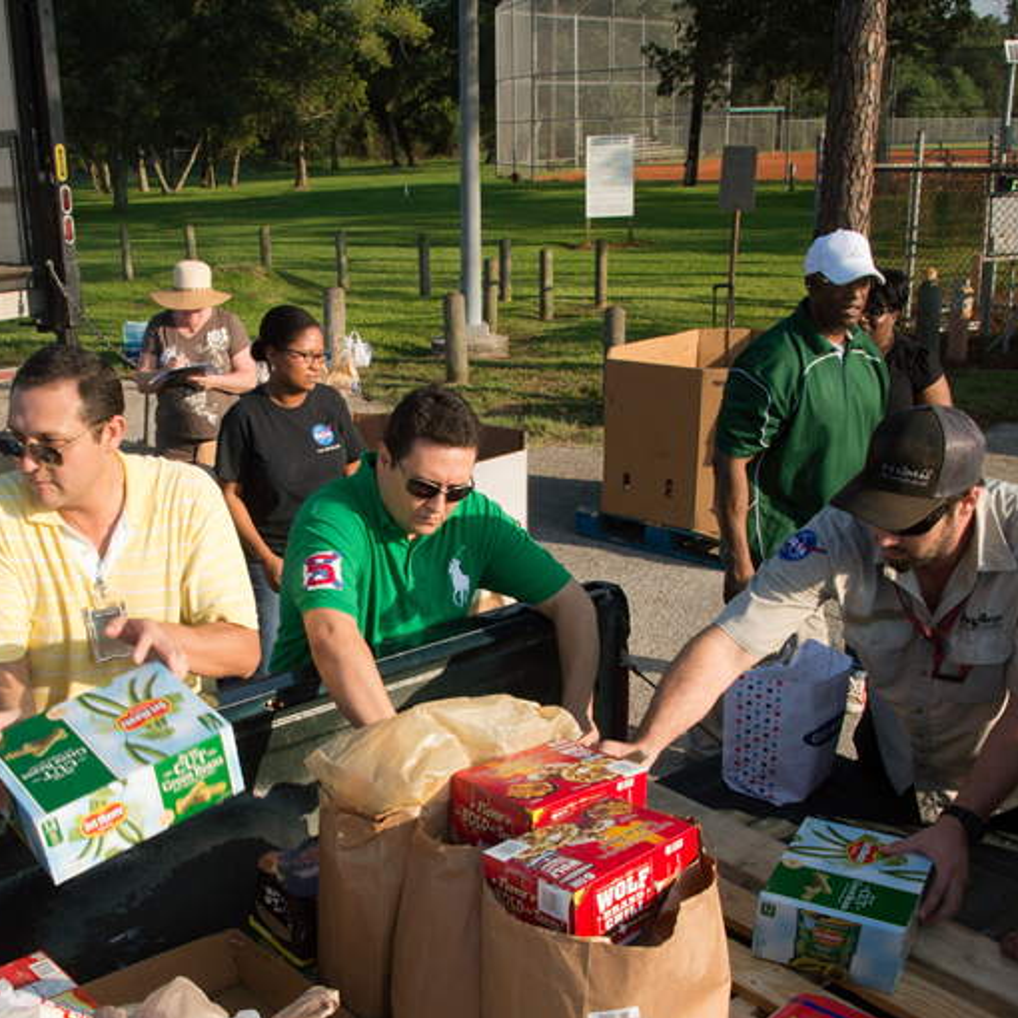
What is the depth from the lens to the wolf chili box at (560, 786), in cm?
206.4
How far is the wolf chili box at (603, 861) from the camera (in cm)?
180.5
